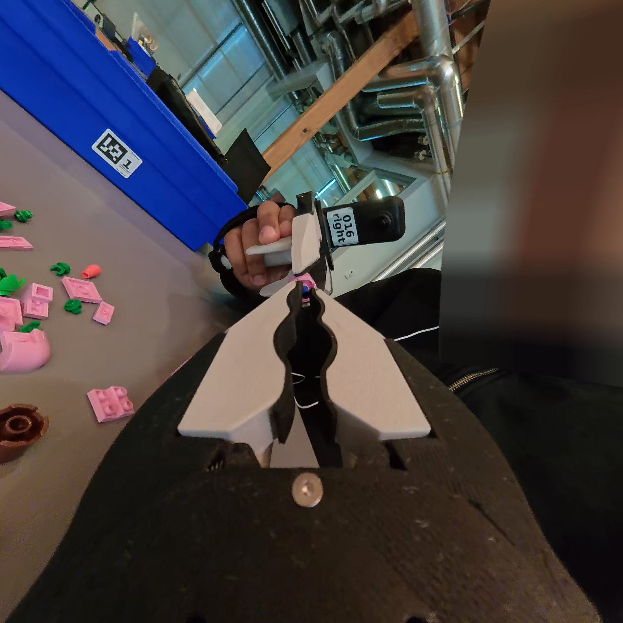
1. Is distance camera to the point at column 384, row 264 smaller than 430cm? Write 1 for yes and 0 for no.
1
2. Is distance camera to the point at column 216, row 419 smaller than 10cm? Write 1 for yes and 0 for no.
1
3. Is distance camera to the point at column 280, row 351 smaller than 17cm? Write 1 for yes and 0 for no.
1
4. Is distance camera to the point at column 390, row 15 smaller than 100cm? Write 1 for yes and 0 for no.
0
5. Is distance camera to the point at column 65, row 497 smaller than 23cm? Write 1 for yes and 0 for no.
1
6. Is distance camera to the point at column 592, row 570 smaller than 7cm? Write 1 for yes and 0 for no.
0
